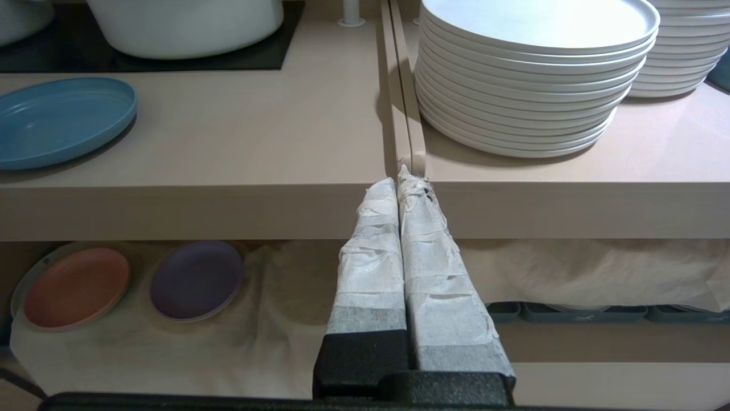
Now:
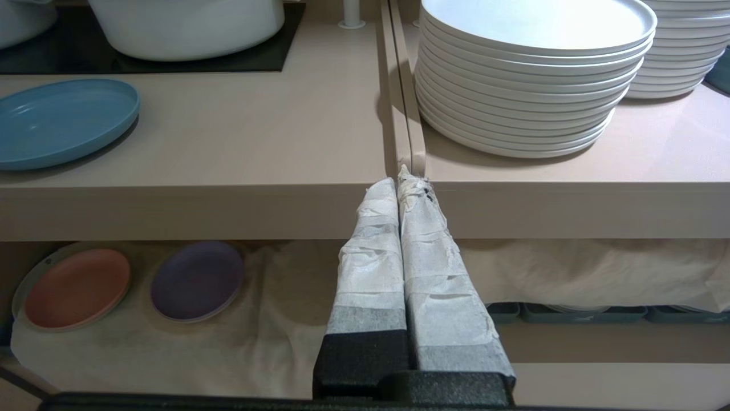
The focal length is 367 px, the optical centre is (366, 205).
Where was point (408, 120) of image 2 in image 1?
[408, 119]
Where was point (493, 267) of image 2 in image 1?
[493, 267]
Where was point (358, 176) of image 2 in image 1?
[358, 176]
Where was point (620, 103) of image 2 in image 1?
[622, 102]
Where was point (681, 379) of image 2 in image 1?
[681, 378]
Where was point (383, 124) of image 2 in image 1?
[383, 124]
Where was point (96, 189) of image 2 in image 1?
[94, 189]
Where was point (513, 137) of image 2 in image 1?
[514, 136]
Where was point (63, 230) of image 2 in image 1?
[61, 230]
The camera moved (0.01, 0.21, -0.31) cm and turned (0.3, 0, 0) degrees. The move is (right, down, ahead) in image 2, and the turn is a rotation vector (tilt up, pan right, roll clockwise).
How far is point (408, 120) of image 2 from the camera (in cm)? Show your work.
Same point in image 1: (408, 119)
Lens distortion: small
Corrected for the turn = (408, 119) rotated by (-0.3, 0, 0) degrees = (408, 121)
Parallax in y = 121 - 120 = 1 px, too small to triangulate
Depth by eye ≈ 40.6 cm
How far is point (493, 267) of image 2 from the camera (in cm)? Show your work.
Same point in image 1: (493, 267)
Lens distortion: small
Corrected for the turn = (493, 267) rotated by (-0.3, 0, 0) degrees = (493, 269)
Parallax in y = 269 - 267 = 2 px, too small to triangulate
Depth by eye ≈ 63.9 cm
